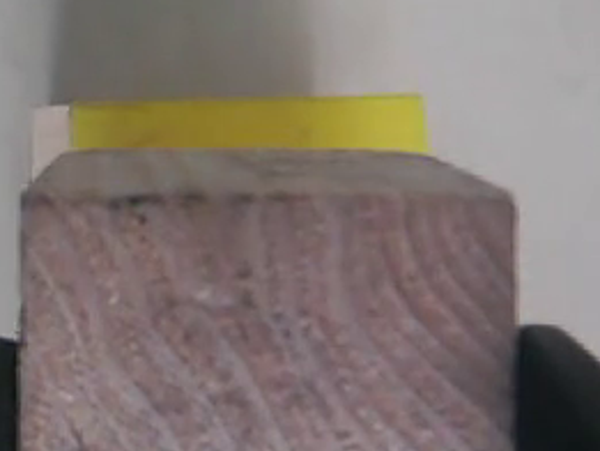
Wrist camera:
| the yellow cube @ (x=247, y=120) to the medium cube @ (x=270, y=431) depth separation | 0.085 m |
| the spot at (x=513, y=419) depth value | 0.111 m |
| far object the spot at (x=341, y=49) vs the spot at (x=368, y=417) | the spot at (x=341, y=49) |
| the spot at (x=511, y=373) depth from viewpoint | 0.109 m |
| the spot at (x=545, y=380) range from camera | 0.108 m |
| more remote of the spot at (x=359, y=60) and the spot at (x=90, y=300) | the spot at (x=359, y=60) |
